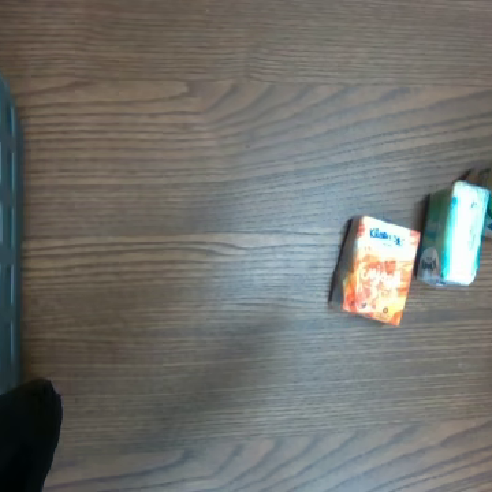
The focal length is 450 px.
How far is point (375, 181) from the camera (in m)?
0.370
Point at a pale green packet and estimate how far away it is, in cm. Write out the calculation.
Position in the image: (450, 248)
Edges: (444, 285), (461, 183)
Size in pixels = sqrt((461 - 444)^2 + (285 - 183)^2) = 103 px
True size ≈ 7.6 cm
Distance from the camera = focal length * true size / size in pixels = 450 * 7.6 / 103 = 33.2 cm
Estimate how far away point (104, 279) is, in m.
0.333
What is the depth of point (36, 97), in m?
0.334
